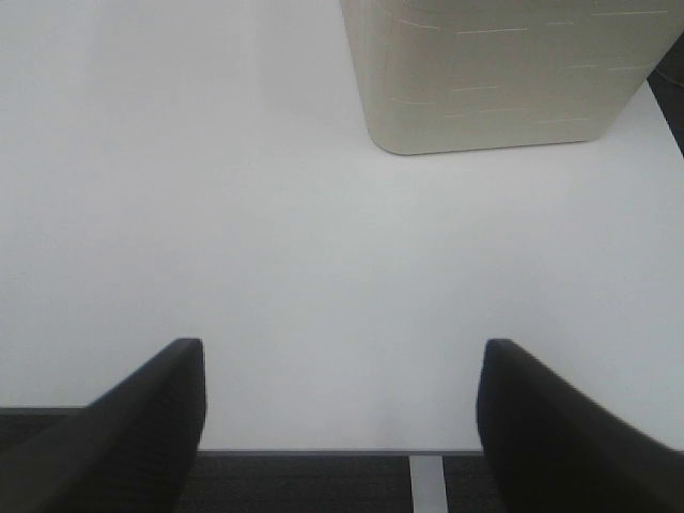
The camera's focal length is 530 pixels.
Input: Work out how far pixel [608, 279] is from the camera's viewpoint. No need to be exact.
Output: 0.38 m
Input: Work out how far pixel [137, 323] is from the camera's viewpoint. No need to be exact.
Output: 0.36 m
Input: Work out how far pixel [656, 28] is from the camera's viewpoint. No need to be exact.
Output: 0.34 m
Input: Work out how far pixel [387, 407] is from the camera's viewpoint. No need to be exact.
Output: 0.32 m
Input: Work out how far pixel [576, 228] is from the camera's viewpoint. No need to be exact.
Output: 0.41 m
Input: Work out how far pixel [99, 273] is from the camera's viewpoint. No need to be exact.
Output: 0.38 m
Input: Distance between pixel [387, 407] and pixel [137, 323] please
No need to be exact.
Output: 0.17 m
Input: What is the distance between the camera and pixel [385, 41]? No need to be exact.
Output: 0.34 m
